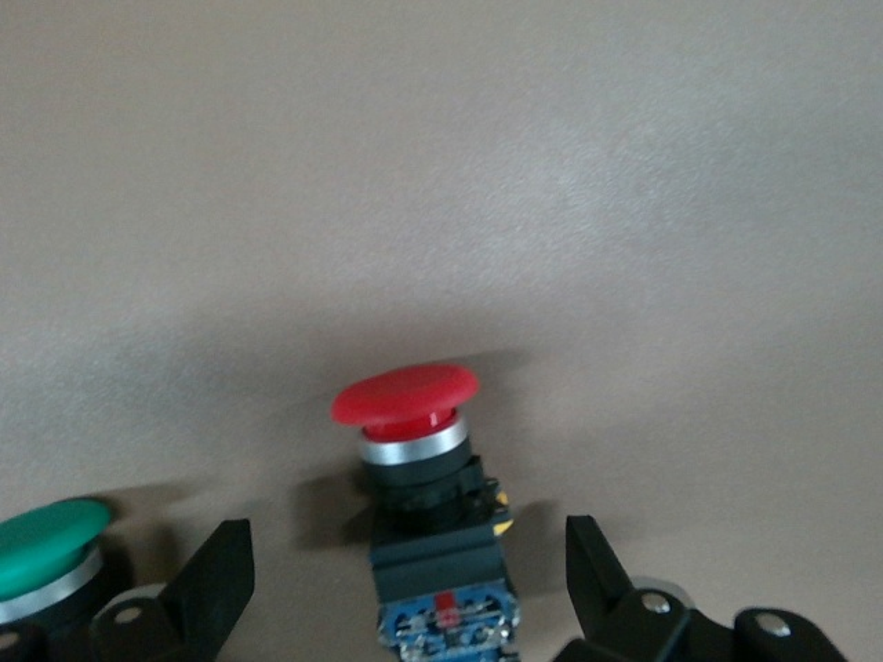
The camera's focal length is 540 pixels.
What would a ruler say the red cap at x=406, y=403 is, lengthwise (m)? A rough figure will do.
0.04 m
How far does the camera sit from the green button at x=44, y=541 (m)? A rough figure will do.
0.14 m
